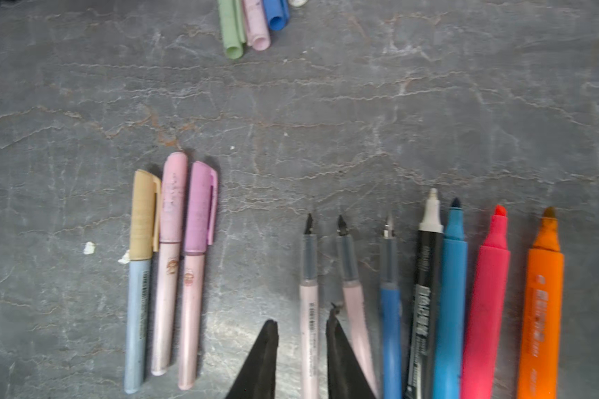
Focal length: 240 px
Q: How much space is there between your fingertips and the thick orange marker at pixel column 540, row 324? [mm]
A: 148
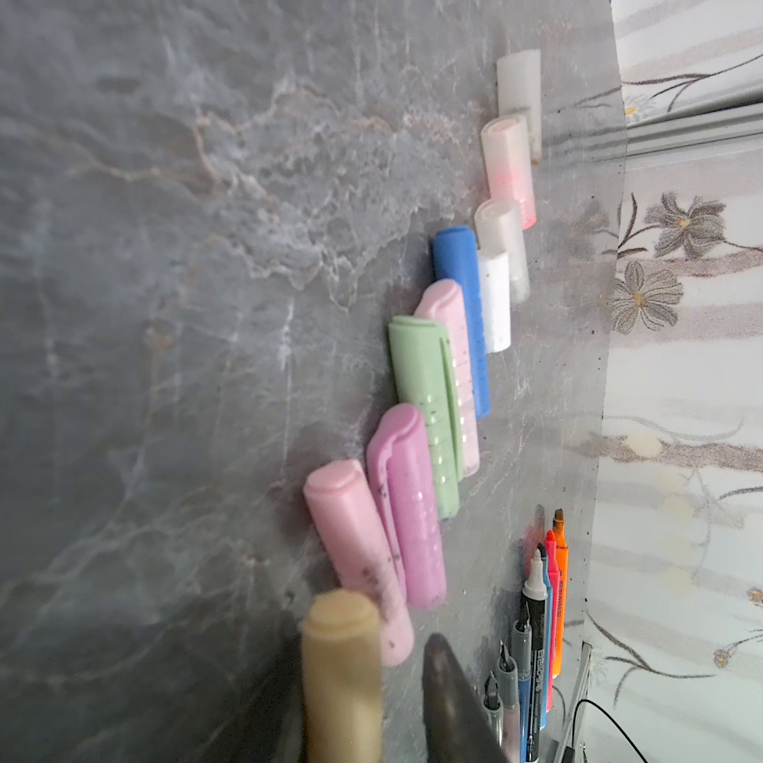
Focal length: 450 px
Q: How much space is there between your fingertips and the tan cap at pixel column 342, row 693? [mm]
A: 25
